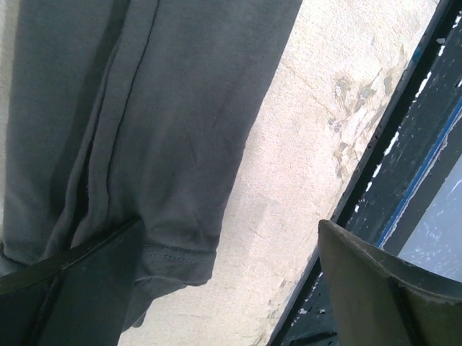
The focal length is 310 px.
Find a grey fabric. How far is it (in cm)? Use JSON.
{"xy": [144, 72], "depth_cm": 11.7}
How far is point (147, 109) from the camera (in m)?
0.124
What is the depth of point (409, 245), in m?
0.331
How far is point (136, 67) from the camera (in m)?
0.114
